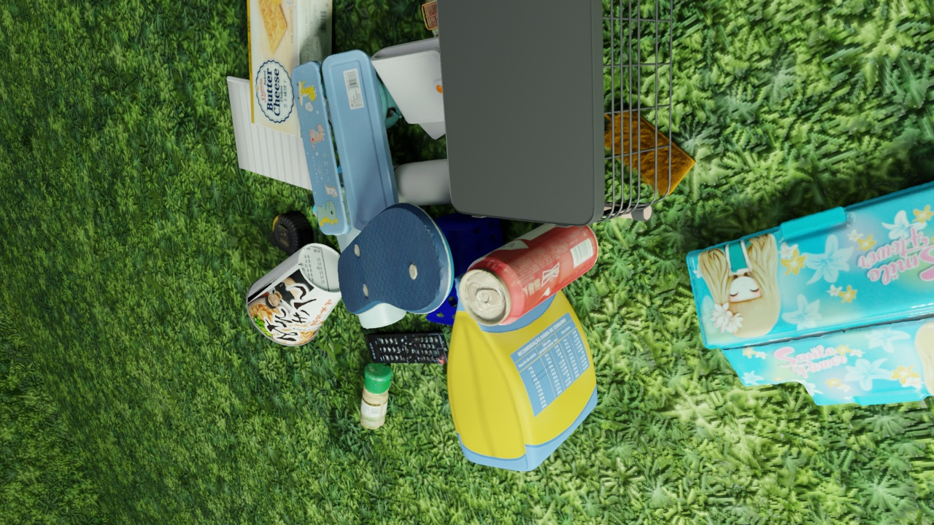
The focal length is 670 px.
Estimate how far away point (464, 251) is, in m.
0.738
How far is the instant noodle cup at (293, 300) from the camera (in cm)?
98.3
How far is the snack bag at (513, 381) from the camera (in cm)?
71.6
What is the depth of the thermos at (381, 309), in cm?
89.1
